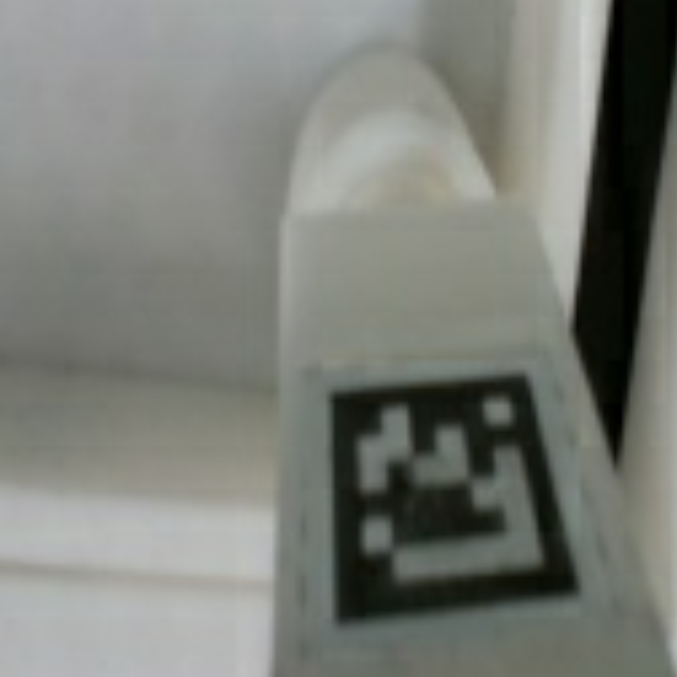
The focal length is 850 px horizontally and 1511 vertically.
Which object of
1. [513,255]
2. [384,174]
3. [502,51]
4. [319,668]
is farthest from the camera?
[502,51]

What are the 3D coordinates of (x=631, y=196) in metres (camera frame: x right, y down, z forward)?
(0.052, -0.014, 0.146)

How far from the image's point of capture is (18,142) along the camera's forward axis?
0.14 meters

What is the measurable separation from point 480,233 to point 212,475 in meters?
0.05

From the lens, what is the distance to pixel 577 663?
0.208 feet

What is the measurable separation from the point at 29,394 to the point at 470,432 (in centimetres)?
8.4

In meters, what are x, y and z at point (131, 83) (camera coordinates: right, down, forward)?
(-0.032, -0.022, 0.138)

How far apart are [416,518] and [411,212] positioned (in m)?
0.04

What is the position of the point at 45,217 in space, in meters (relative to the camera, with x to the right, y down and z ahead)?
(-0.046, -0.011, 0.141)

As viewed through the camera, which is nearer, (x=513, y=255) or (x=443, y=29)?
(x=513, y=255)

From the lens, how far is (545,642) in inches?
2.55

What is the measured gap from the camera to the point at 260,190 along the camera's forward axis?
142 mm

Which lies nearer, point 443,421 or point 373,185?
point 443,421

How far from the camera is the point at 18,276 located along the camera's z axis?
143 millimetres

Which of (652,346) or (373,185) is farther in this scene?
(652,346)

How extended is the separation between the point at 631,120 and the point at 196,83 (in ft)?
0.24

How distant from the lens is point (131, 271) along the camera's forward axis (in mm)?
143

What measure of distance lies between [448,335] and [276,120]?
0.06 meters

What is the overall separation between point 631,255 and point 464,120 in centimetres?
3.4

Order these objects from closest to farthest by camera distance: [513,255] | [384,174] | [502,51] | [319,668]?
1. [319,668]
2. [513,255]
3. [384,174]
4. [502,51]

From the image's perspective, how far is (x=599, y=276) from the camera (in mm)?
149

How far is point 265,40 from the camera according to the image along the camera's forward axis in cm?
13.8

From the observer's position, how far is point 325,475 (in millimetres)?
77
